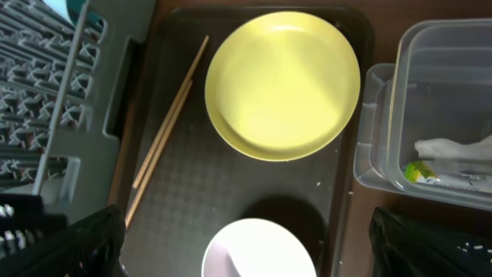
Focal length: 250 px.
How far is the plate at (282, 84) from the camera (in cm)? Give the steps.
True span ≈ 18.7 cm
Edges: (205, 86), (359, 86)
Span in the image = 359 - 205 = 154 px
Depth = focal length × true span / span in the image = 250 × 18.7 / 154 = 30.4 cm
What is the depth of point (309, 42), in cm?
31.2
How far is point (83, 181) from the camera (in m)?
0.33
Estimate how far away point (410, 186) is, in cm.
17.8
